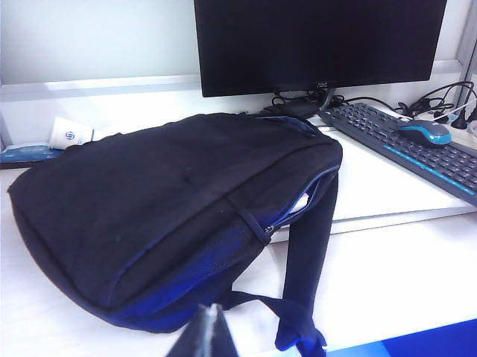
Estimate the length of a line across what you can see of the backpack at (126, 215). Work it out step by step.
Actual span ≈ 40.8 cm
Endpoints: (12, 206), (329, 232)
Apparent span = √((329 − 12)² + (232 − 206)²) = 318 px
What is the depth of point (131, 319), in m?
0.341
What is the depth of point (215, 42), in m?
0.678
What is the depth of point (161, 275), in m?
0.344
